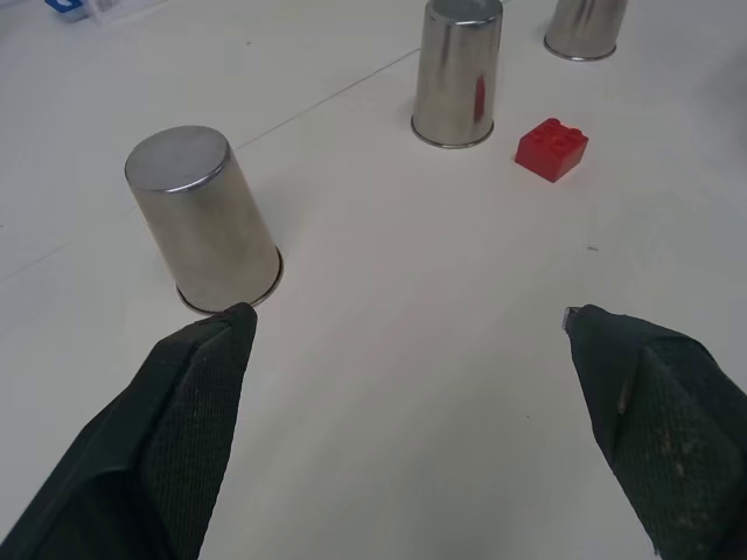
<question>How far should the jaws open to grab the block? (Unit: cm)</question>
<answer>Close to 3.8 centimeters.</answer>
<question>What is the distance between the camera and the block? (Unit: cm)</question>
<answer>Its depth is about 28.5 centimeters.</answer>
